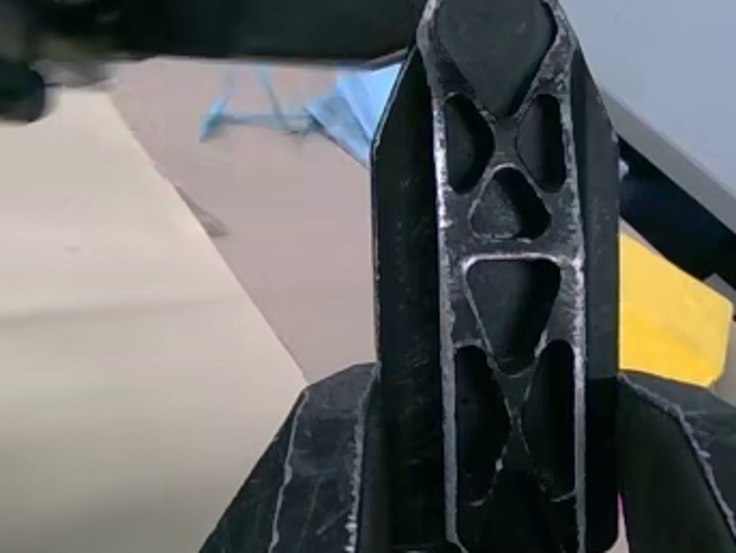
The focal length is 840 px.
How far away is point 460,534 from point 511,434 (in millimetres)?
12

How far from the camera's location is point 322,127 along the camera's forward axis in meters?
0.593

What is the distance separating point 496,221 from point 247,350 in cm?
31.3

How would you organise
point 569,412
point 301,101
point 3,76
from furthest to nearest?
point 301,101
point 3,76
point 569,412

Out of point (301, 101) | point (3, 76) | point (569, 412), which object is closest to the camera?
point (569, 412)

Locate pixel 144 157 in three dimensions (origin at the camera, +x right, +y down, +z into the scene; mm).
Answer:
(-123, -66, 485)

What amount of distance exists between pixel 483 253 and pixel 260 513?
0.035 metres

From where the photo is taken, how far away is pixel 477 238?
3.47 inches

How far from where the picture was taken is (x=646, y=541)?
0.257 ft

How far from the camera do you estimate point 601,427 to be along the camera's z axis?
0.087 metres

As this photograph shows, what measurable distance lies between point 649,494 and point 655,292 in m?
0.454

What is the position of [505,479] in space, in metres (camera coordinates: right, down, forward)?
(0.014, 0.021, 0.086)

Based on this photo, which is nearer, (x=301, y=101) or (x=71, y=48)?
(x=71, y=48)

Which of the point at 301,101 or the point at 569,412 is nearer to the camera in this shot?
the point at 569,412

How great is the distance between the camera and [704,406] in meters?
0.076

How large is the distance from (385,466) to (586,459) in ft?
0.071

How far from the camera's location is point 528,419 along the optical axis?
86 mm

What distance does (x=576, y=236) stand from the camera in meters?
0.089

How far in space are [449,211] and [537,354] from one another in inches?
0.69

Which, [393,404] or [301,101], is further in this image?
[301,101]

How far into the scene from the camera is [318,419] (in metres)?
0.080

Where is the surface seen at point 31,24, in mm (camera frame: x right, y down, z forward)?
(-46, -35, 122)

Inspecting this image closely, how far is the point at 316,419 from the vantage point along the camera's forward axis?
80 mm
